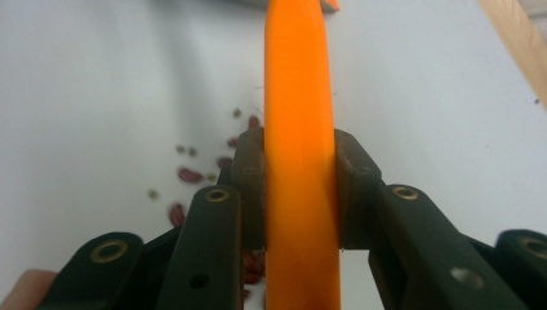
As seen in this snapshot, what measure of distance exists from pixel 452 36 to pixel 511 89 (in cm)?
7.7

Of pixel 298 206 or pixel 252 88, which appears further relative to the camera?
pixel 252 88

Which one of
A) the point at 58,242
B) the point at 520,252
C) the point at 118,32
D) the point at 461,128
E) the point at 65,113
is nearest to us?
the point at 520,252

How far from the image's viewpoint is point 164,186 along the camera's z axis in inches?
6.78

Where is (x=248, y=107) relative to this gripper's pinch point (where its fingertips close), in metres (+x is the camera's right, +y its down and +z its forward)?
(-0.026, -0.040, 0.088)

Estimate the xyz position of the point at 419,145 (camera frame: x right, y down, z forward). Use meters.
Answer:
(0.118, -0.008, 0.225)

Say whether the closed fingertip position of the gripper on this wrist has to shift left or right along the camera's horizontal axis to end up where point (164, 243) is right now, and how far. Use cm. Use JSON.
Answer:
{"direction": "left", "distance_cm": 3.5}

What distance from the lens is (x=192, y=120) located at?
0.189 metres

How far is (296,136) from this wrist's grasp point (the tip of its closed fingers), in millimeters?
41

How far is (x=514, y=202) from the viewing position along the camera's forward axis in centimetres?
23.1

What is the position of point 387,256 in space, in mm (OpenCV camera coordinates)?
(28, 24, 67)

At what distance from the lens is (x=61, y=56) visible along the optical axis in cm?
18.1

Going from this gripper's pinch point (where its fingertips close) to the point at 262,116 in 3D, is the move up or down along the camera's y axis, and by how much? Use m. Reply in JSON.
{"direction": "up", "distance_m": 0.034}

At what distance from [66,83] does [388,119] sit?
0.756 feet

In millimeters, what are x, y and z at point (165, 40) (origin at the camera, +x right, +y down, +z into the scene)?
(-77, -82, 202)

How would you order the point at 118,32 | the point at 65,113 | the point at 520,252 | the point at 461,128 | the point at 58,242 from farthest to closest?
the point at 461,128, the point at 118,32, the point at 65,113, the point at 58,242, the point at 520,252

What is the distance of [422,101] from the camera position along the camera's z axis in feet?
0.785

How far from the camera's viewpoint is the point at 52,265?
14.8cm

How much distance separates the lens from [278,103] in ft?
0.246

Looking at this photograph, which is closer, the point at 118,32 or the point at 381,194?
the point at 381,194

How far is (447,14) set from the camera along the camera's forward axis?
28.0 centimetres

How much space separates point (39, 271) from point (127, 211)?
4.9 cm

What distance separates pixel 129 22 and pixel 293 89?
0.181 m

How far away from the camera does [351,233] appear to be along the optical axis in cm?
7.5

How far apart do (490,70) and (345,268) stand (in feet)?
0.802

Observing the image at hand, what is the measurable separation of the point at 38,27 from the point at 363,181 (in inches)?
8.99

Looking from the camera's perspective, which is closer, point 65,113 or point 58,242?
point 58,242
